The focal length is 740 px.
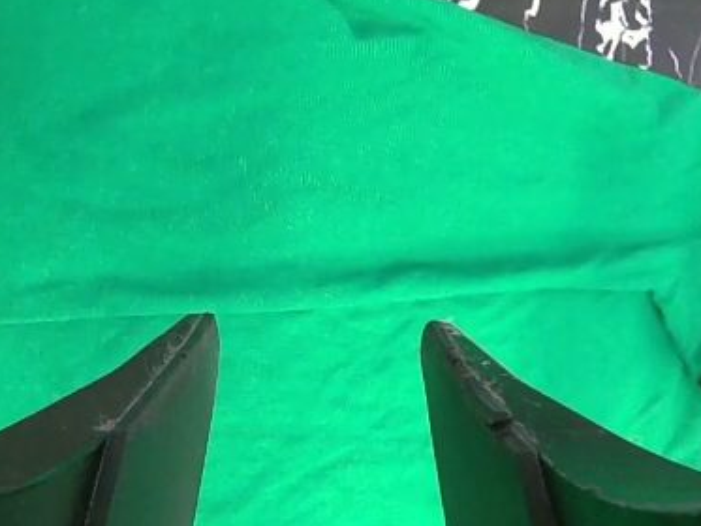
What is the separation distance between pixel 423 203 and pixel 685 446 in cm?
32.3

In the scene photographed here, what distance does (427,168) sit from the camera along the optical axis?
0.297 meters

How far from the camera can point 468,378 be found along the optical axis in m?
0.108

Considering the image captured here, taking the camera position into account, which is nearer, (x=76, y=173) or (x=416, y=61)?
(x=76, y=173)

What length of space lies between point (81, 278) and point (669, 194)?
0.315 metres

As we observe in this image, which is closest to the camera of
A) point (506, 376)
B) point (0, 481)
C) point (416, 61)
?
point (0, 481)

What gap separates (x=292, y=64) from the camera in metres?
0.245

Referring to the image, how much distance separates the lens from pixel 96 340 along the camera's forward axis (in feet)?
0.776

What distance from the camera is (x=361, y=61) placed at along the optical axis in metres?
0.261

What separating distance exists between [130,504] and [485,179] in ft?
0.841

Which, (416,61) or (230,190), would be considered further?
(416,61)

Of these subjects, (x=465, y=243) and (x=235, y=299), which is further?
(x=465, y=243)

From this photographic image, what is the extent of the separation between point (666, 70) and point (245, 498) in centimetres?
30.1

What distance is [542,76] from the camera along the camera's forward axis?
12.53 inches

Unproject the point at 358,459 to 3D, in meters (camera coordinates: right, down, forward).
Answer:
(0.003, 0.086, 0.326)

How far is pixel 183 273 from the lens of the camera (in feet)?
0.805

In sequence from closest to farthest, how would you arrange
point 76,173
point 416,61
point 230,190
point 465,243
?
point 76,173, point 230,190, point 416,61, point 465,243

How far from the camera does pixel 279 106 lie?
9.76 inches

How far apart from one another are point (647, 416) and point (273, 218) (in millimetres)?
321

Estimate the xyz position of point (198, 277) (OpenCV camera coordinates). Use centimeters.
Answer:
(-5.2, 0.5, 24.9)

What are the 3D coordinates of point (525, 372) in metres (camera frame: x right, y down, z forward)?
(0.090, 0.056, 0.382)

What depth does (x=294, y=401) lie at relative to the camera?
0.295 meters

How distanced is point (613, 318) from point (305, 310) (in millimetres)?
214
